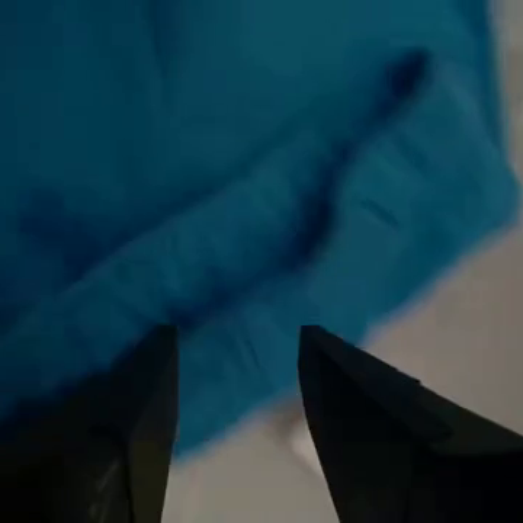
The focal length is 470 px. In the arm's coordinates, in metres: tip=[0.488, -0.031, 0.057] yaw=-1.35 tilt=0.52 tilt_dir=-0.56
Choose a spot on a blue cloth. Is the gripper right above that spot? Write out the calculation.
Blue cloth: at (37, 231)
Going straight down, the gripper lands at: (184, 326)
Error right in the picture ≈ -0.046 m
Error up in the picture ≈ 0.030 m
Picture right, in the arm's axes = (cos(yaw), sin(yaw)) = (cos(-1.35), sin(-1.35)) = (0.219, -0.976)
Picture up, in the arm's axes = (-sin(yaw), cos(yaw)) = (0.976, 0.219)
Move = error right · picture right + error up · picture up = -0.046 · (0.219, -0.976) + 0.030 · (0.976, 0.219) = (0.019, 0.051) m
Goal = tip + move = (0.488, -0.031) + (0.019, 0.051) = (0.507, 0.020) m
Distance to move = √(0.019² + 0.051²) = 0.054 m
Lined up (within 0.02 m)? 0.054 ≥ 0.02, so no
